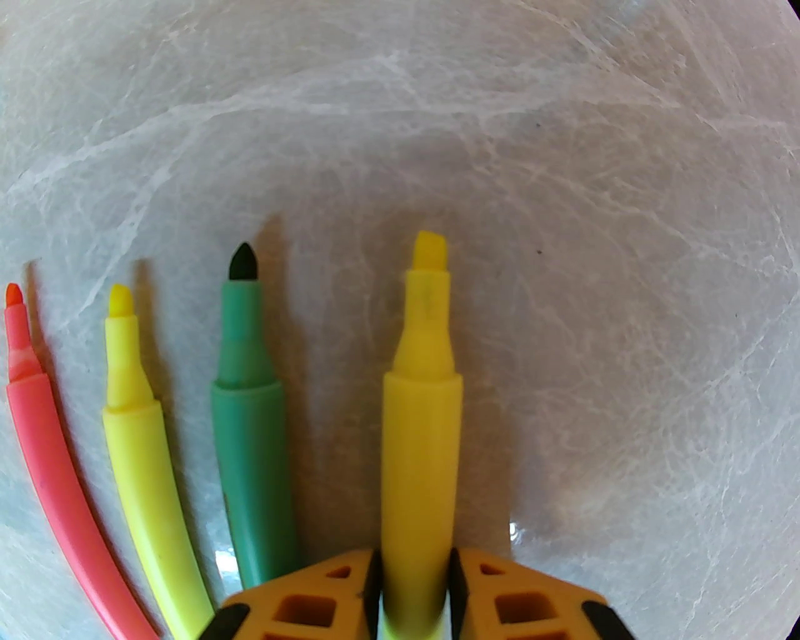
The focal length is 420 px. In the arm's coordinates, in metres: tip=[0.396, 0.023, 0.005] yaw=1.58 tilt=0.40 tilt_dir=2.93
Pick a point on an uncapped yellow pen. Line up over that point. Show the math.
Uncapped yellow pen: at (419, 407)
Going straight down, the gripper lands at: (412, 552)
Error right in the picture ~ -0.001 m
Error up in the picture ~ 0.039 m
Picture right, in the arm's axes = (cos(yaw), sin(yaw)) = (cos(1.58), sin(1.58)) = (-0.009, 1.000)
Picture up, in the arm's axes = (-sin(yaw), cos(yaw)) = (-1.000, -0.009)
Move = error right * picture right + error up * picture up = -0.001 * (-0.009, 1.000) + 0.039 * (-1.000, -0.009) = (-0.039, -0.001) m
New position = tip + move = (0.396, 0.023) + (-0.039, -0.001) = (0.357, 0.022) m
Distance to move = sqrt((-0.039)**2 + (-0.001)**2) = 0.039 m
Already lined up (within 0.02 m)? 0.039 >= 0.02, so no
